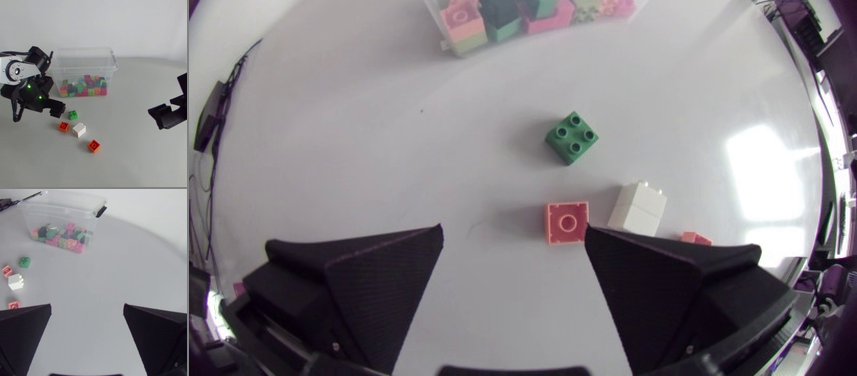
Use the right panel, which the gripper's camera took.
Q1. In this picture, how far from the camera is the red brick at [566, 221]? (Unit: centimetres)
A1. 17.4

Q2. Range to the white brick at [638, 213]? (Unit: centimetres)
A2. 16.2

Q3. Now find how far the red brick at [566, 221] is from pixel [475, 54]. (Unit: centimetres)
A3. 18.0

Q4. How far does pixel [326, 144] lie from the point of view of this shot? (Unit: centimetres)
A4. 20.3

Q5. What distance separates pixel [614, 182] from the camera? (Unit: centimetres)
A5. 19.7

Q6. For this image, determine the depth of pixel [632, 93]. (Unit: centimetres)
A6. 21.2

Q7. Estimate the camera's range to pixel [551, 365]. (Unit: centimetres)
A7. 16.9

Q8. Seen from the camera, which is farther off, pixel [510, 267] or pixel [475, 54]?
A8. pixel [475, 54]

